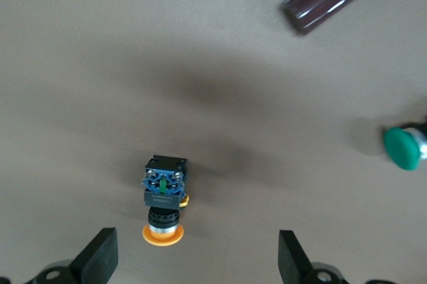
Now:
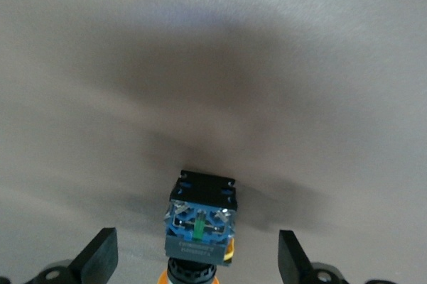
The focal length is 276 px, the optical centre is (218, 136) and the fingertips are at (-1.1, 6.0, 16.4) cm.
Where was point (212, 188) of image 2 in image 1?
[170, 162]
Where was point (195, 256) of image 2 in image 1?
[162, 204]
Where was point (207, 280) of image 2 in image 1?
[173, 221]
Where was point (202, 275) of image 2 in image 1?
[168, 217]
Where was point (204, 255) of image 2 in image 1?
[167, 202]
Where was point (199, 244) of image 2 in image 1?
[164, 195]
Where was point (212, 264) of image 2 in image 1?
[176, 210]
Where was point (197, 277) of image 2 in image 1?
[165, 218]
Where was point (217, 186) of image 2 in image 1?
[174, 161]
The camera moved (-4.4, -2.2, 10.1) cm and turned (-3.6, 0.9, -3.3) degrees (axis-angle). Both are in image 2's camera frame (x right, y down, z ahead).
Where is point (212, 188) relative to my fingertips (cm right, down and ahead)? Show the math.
In image 1: (170, 162)
Lens distortion: small
With the camera's turn undone = (170, 162) rotated by (3.6, -0.9, 3.3) degrees = (165, 142)
Shift in x = 165 - 212 = -47 px
Pixels from centre = 165 - 218 = -53 px
Depth = (focal length * move right - pixels from centre * move ahead) / shift = (276 * (-4.4) - (-53) * 10.1) / (-47) = (-1214.4 - (-535.3)) / (-47) = -679.1 / (-47) = 14.4 cm
Right of the camera = (x - centre x) * depth / focal length = (212 - 218) * 14.4 / 276 = -0.3 cm
Down from the camera = (y - centre y) * depth / focal length = (188 - 136) * 14.4 / 276 = 2.7 cm
Offset = (right, down, depth) - fingertips = (-0.3, 2.7, 14.4) - (-1.1, 6.0, 16.4) = (0.8, -3.3, -2.0) cm
Would closing now pinch that exact spot? no
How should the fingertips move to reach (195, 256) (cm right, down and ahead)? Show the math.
In image 1: (162, 204)
Lens distortion: small
With the camera's turn undone = (162, 204) rotated by (3.6, -0.9, 3.3) degrees = (155, 183)
Shift in y = 183 - 256 = -73 px
Pixels from centre = 183 - 136 = 47 px
Depth = (focal length * move down - pixels from centre * move ahead) / shift = (276 * (-2.2) - 47 * 10.1) / (-73) = (-607.2 - 474.7) / (-73) = -1081.9 / (-73) = 14.8 cm
Right of the camera = (x - centre x) * depth / focal length = (195 - 218) * 14.8 / 276 = -1.2 cm
Down from the camera = (y - centre y) * depth / focal length = (256 - 136) * 14.8 / 276 = 6.4 cm
Offset = (right, down, depth) - fingertips = (-1.2, 6.4, 14.8) - (-1.1, 6.0, 16.4) = (-0.1, 0.4, -1.6) cm
Would closing now pinch that exact spot? yes
